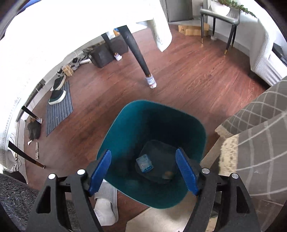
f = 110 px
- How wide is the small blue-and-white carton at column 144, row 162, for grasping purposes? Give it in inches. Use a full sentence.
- A grasp on the small blue-and-white carton at column 144, row 162 requires a jaw opening of about 2.3 in.
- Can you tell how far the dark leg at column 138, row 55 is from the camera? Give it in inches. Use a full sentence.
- From the lens, the dark leg at column 138, row 55 is about 18.4 in away.
